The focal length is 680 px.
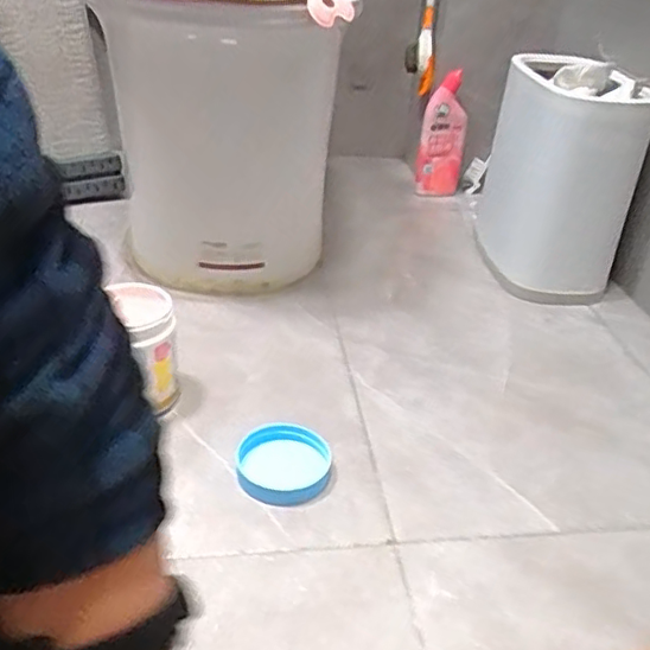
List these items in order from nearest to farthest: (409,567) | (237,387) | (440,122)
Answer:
1. (409,567)
2. (237,387)
3. (440,122)

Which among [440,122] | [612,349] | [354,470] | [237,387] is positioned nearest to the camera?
[354,470]

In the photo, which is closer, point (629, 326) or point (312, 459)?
point (312, 459)

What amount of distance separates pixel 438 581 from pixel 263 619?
0.512 feet

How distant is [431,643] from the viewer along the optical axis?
55.0 centimetres

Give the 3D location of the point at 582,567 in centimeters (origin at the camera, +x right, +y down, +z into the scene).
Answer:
(23.3, 21.9, 61.6)

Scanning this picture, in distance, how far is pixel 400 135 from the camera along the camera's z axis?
4.021ft

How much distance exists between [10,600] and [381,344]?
0.675m

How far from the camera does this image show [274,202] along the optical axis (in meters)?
0.941

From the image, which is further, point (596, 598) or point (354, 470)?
point (354, 470)

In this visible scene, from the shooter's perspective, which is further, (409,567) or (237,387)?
(237,387)

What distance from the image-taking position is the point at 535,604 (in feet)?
1.919

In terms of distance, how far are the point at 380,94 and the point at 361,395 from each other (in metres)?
0.644

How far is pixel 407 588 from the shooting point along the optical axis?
59.3 cm

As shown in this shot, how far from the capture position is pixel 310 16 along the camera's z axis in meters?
0.691

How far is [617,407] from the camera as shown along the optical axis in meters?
0.793

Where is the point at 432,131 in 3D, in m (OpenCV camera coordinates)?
(0.187, -0.338, 1.186)

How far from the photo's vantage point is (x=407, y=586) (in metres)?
0.596

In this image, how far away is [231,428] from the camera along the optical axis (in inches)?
28.82

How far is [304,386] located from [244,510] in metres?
0.186

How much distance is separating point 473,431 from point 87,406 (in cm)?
59.0

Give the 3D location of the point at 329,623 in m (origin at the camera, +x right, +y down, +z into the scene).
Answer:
(0.003, 0.245, 0.560)

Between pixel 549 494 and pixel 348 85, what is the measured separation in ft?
2.765
